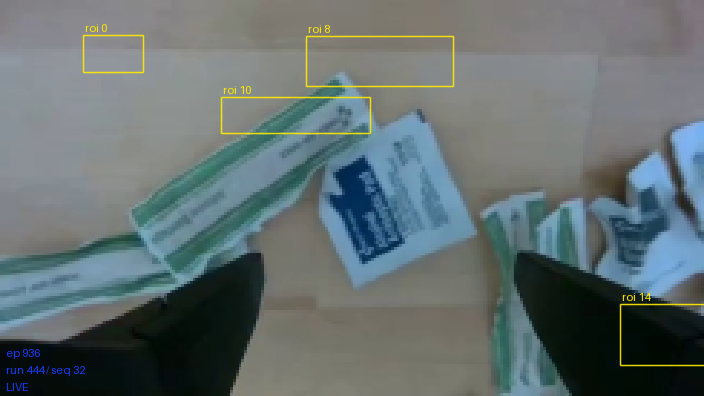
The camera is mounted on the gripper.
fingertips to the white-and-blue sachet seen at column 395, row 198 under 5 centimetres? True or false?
true
